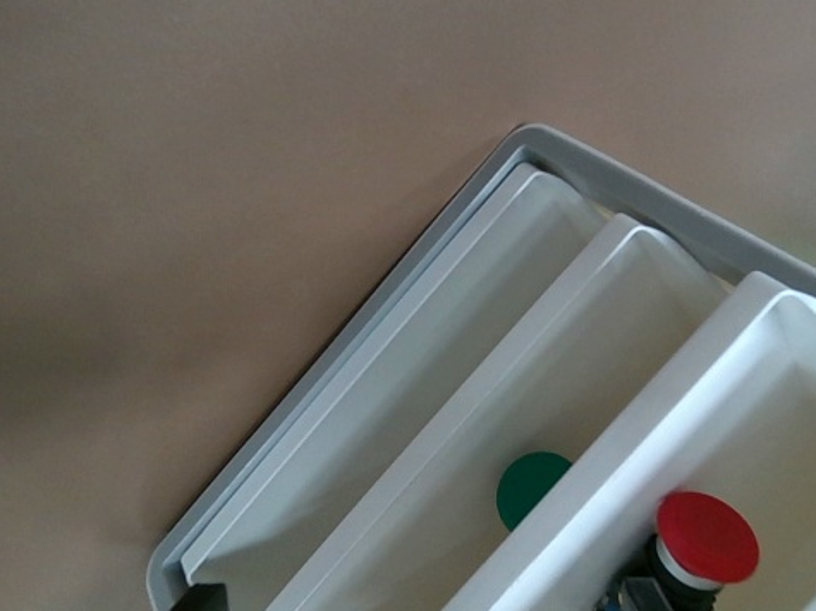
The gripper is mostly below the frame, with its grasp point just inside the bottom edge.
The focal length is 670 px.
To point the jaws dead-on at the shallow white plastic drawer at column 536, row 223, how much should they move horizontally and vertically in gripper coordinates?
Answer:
Move the gripper 1.6 inches right and 4.1 inches up.
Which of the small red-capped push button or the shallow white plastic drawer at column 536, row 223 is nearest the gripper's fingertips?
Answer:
The small red-capped push button is nearest.
